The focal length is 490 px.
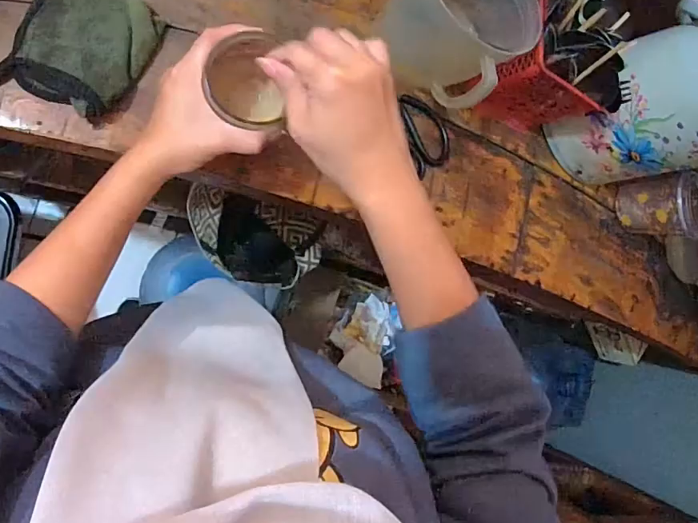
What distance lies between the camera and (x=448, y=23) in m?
0.46

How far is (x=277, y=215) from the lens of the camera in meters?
0.74

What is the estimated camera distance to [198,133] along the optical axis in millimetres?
346

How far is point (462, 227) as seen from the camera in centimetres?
56.3

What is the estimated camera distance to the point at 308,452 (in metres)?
0.24

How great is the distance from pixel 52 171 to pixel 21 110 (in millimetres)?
437

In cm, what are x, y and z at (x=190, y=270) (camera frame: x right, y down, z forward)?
(-35.4, 1.8, 106.6)

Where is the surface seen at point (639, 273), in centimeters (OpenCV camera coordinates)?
(46.9, 0.7, 68.3)

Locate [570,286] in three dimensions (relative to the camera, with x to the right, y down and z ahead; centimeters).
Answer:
(30.6, 2.7, 62.6)

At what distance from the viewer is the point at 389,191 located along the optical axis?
305 millimetres

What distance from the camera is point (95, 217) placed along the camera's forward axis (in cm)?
31.4

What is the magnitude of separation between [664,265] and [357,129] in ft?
2.26

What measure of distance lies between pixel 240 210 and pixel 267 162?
0.27 meters

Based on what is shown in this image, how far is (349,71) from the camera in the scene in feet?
0.91

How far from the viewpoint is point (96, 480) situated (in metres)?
0.17
